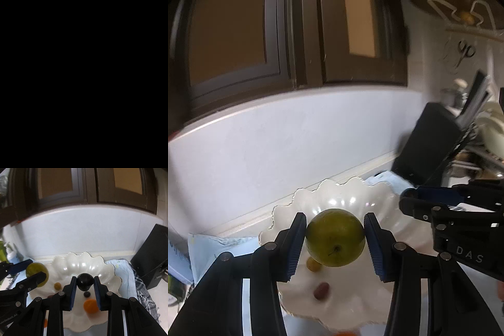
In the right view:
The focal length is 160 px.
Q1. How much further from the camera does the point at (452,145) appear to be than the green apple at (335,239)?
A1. The point at (452,145) sits 17.0 centimeters further back.

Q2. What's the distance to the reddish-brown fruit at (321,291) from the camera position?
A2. Close to 17.8 centimeters.

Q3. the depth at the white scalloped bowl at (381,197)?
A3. About 31.1 centimeters.

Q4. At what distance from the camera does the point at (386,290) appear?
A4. Around 17.2 centimeters.

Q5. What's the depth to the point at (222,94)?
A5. The point at (222,94) sits about 26.5 centimeters away.

